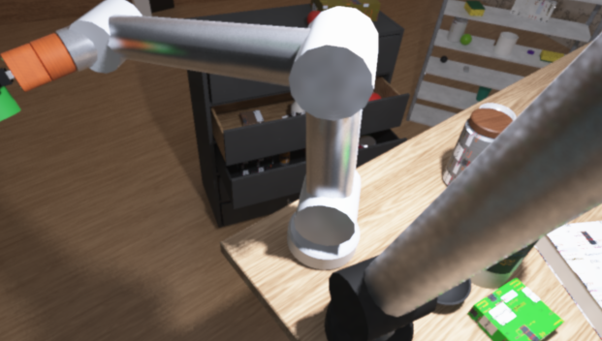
Distance, the box at (x=515, y=319) to the spot at (x=157, y=23) (cm)? Leave out the unit. -> 62.3
How far away does the box at (x=515, y=319) sit from the point where this was shot (cm)? Leave out the unit. -> 55.1
For my depth test, please say which of the spot at (x=532, y=216) and the spot at (x=183, y=203) is the farther object. -> spot at (x=183, y=203)
Q: distance between the spot at (x=183, y=203) and the spot at (x=29, y=77) (cm)? Leave out the unit. -> 139.1
What is the true 3D distance from the spot at (x=257, y=209) to the spot at (x=514, y=223) (cm)? Leave out the unit. -> 161.7
What depth does the camera see the spot at (x=161, y=32) at (cm)? Leave out the unit. -> 54.0
does the spot at (x=29, y=77) sit further than 100 cm away from the lens -> No.
is the spot at (x=157, y=23) further away than 110 cm from cam -> No.
